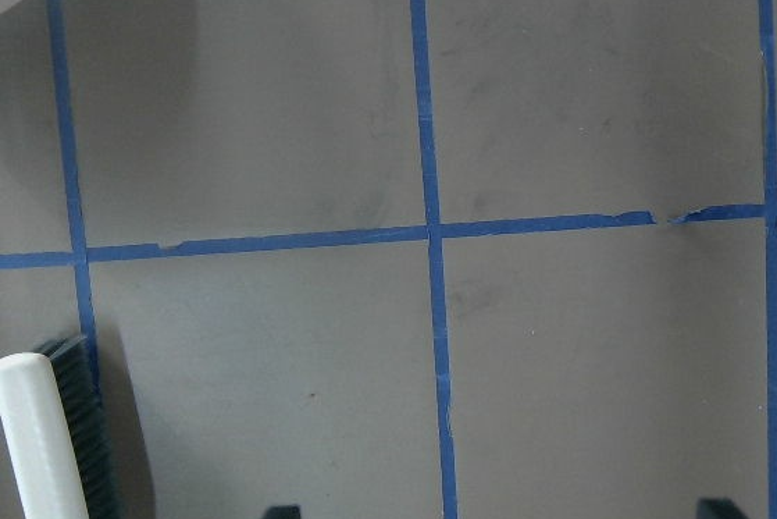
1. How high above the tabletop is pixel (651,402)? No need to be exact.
0.00 m.
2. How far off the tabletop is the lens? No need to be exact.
0.45 m.
